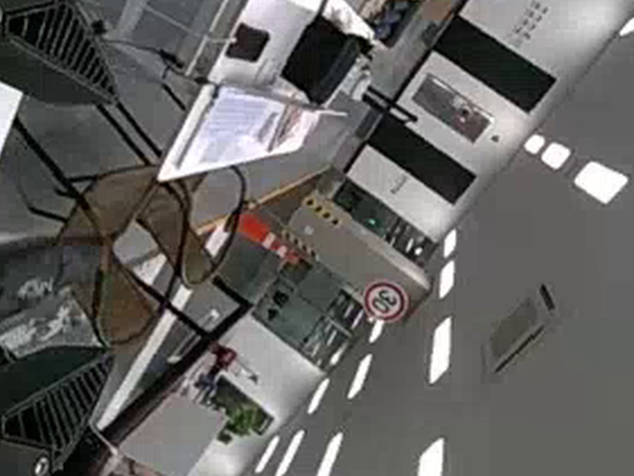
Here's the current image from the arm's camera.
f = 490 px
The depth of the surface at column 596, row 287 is 3.5 m.
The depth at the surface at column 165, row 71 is 1.2 m.
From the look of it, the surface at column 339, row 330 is 10.6 m from the camera.
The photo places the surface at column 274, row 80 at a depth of 1.4 m.
